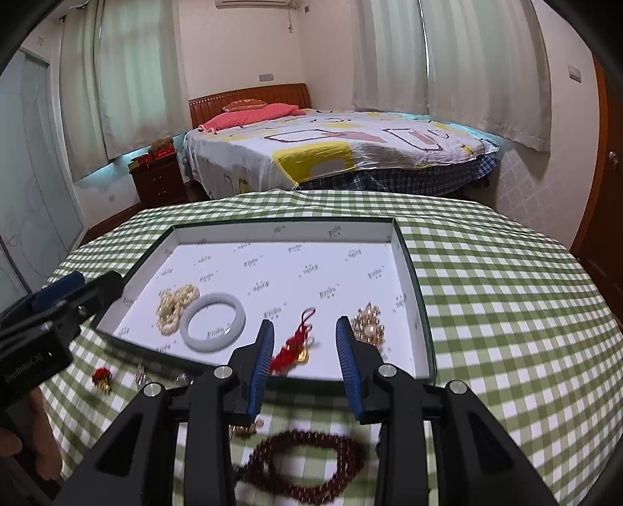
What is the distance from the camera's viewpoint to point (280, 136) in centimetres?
72.3

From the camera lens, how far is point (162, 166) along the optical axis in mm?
1720

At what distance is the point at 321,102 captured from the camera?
2338mm

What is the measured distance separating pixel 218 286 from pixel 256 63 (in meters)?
2.81

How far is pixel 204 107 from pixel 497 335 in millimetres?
2651

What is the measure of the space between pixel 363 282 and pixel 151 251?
0.29 meters

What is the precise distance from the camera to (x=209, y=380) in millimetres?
67

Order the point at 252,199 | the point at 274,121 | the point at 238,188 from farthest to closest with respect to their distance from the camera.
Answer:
1. the point at 274,121
2. the point at 238,188
3. the point at 252,199

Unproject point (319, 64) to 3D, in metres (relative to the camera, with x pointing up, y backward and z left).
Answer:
(2.097, -2.059, -0.106)

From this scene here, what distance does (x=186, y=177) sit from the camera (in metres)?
2.11

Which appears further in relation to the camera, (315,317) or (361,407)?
(315,317)

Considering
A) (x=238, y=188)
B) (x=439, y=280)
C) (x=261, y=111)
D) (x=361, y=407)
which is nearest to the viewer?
(x=361, y=407)

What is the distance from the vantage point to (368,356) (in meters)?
0.09

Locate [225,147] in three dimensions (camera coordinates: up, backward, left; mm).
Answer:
(407, -809, 323)

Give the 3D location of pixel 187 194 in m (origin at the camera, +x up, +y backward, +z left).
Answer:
(0.586, -2.054, 1.192)

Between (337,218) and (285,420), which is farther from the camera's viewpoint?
(337,218)

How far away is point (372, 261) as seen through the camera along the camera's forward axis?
0.913 feet

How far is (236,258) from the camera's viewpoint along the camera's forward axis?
0.30 metres

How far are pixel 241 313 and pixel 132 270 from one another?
0.568ft

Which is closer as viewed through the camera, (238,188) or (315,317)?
(315,317)

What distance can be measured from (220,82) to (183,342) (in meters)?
2.68

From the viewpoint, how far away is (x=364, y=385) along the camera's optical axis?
0.07 meters

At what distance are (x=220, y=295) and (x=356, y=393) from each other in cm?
20.1
